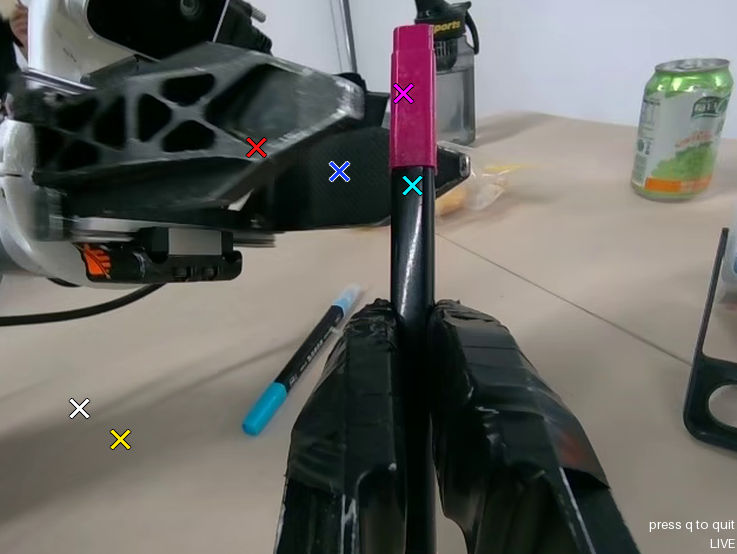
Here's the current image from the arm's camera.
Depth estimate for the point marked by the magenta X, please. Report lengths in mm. 105 mm
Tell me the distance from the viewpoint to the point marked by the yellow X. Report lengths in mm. 257 mm
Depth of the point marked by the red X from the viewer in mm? 74 mm
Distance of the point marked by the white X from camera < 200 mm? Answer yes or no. no
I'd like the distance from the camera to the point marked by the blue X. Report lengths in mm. 137 mm
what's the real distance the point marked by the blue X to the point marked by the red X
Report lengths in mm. 64 mm
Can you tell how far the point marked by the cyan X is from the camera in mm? 101 mm
